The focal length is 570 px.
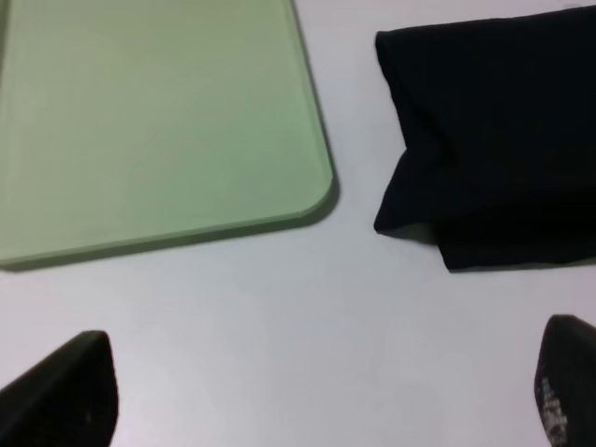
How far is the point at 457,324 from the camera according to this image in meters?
0.365

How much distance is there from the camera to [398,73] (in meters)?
0.446

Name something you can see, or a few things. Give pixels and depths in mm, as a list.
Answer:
- tray [140,122]: 452 mm

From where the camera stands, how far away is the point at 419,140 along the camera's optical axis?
1.356ft

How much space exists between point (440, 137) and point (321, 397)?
20.2cm

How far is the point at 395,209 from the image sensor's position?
0.385 m

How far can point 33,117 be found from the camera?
458 millimetres

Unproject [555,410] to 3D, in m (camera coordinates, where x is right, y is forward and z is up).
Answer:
(0.042, 0.094, -0.031)

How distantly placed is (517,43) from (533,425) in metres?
0.411

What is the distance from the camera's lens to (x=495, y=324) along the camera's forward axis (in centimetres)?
36.4

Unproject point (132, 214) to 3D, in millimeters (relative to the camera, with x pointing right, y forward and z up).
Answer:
(-119, 411, 6)

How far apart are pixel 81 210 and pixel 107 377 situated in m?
0.338

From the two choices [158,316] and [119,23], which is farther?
[119,23]

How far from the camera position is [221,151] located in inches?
17.13

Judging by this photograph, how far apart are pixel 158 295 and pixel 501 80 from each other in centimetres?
29.2

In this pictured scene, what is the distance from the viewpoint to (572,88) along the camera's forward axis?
0.414m
